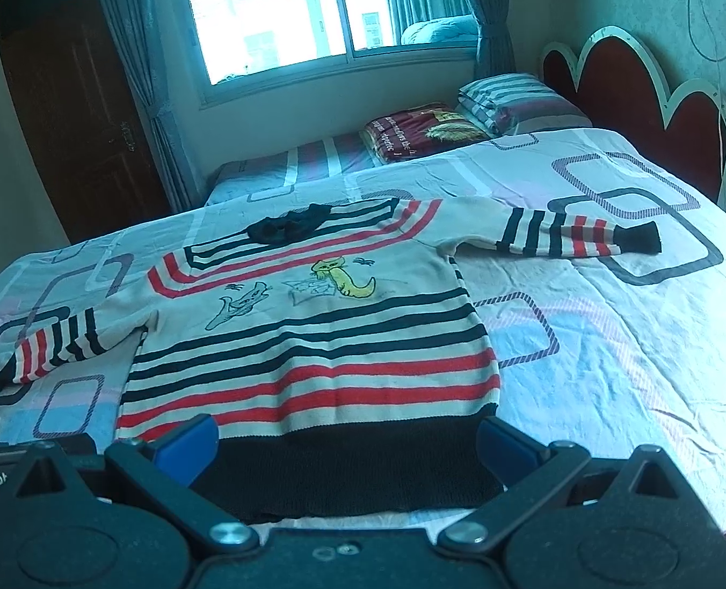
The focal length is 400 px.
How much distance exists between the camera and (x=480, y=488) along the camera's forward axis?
27.9cm

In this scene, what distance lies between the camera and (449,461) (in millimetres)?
302

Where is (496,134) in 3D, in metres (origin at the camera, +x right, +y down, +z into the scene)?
(0.603, -0.731, 1.628)

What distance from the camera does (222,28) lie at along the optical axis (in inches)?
73.11

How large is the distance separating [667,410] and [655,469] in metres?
0.34

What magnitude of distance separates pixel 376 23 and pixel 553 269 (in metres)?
2.71

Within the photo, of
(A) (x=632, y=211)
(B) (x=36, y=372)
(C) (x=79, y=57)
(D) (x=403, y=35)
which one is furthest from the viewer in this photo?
(D) (x=403, y=35)

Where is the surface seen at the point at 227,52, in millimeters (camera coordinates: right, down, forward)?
(-781, -1454, 1955)

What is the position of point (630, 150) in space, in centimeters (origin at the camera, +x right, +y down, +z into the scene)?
(65.3, -36.7, 77.1)

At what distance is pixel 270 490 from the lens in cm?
29.8

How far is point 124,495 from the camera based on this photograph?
67 millimetres

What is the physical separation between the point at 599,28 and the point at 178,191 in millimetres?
2483

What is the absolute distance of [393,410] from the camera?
34.6 cm

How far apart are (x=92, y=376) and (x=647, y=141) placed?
203.7cm

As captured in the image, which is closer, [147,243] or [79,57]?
[147,243]

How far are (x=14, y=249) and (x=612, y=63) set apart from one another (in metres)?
3.40

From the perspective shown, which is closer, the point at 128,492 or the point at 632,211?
the point at 128,492

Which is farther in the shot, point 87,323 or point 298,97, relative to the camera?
point 298,97

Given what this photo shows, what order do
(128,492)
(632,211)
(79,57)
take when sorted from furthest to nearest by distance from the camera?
(79,57) > (632,211) > (128,492)

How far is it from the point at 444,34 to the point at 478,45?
34.7 cm

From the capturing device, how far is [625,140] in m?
0.81

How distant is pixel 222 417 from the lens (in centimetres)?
36.5

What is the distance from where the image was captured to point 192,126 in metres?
2.00
